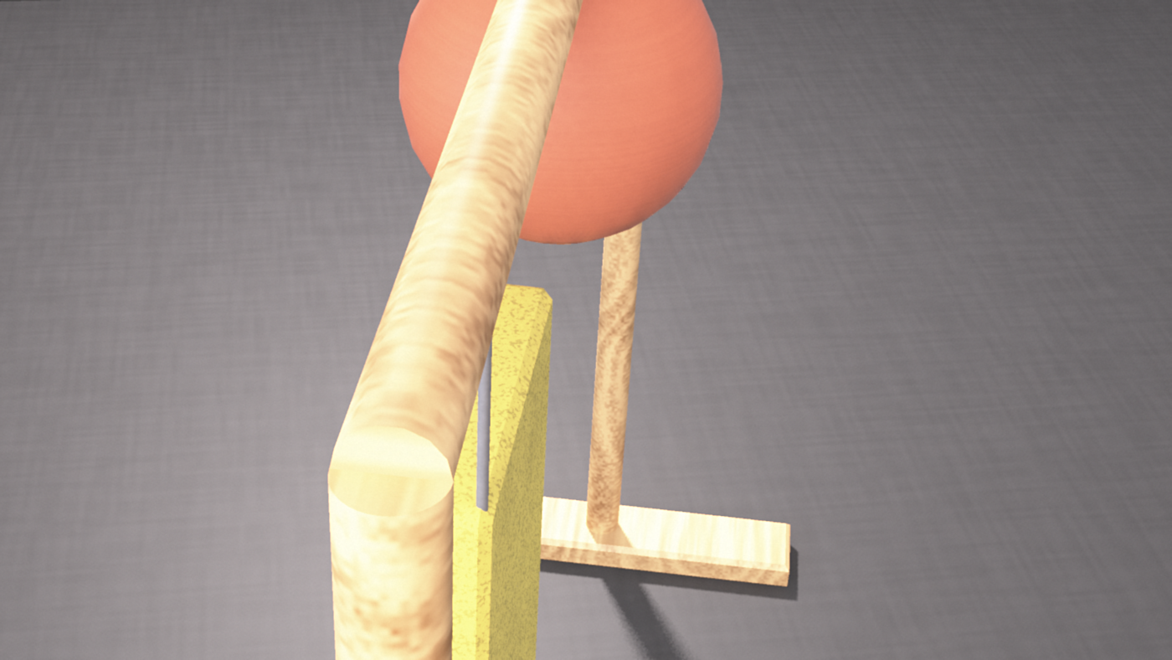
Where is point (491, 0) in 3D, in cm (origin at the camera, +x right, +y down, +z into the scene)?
(-1.8, -6.3, 34.1)

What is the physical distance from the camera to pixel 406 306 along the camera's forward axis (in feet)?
0.698

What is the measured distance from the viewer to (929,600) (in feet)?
2.448

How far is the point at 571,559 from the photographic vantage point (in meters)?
0.751

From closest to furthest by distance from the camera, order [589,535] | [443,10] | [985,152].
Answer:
[443,10], [589,535], [985,152]

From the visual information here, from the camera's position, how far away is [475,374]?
209 millimetres

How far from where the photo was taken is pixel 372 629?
0.659 feet

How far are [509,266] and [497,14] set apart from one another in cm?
6.7

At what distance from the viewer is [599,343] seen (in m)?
0.700

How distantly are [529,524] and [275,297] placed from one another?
0.576 m

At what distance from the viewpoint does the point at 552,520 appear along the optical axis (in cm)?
75.8

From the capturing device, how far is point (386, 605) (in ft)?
0.651

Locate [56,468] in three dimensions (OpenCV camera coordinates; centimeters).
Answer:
(-23.4, 6.1, 78.8)

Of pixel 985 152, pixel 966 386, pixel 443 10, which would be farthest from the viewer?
pixel 985 152

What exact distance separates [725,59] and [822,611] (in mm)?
507

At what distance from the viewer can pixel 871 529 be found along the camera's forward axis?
78.1 cm

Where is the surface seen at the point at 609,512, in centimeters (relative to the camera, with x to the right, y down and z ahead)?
(1.0, 7.6, 74.6)

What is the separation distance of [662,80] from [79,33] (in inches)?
34.50

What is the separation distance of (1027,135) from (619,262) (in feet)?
1.630

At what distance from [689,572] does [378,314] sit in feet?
0.778

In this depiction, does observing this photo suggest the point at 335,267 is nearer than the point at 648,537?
No

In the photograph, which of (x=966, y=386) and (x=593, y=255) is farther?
(x=593, y=255)
